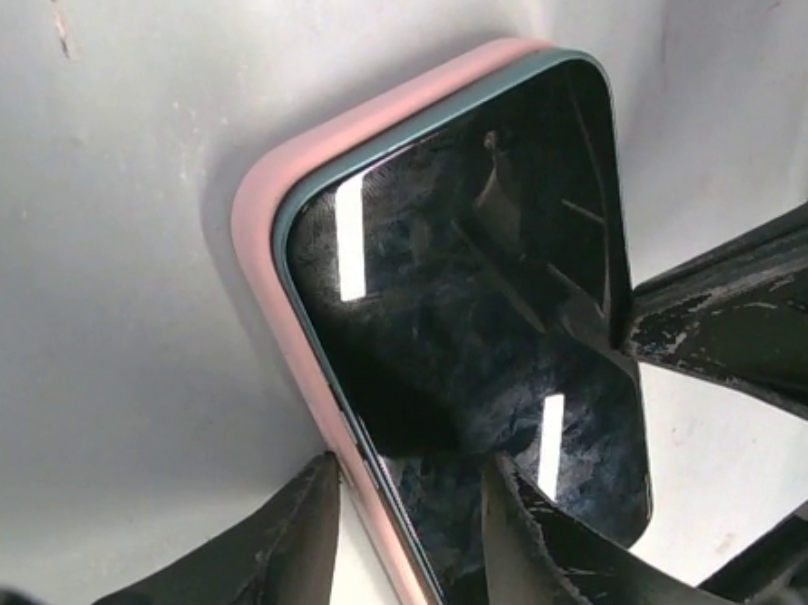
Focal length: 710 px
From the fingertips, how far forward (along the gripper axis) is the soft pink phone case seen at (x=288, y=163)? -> approximately 1.9 cm
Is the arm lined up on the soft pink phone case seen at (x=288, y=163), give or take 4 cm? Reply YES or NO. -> NO
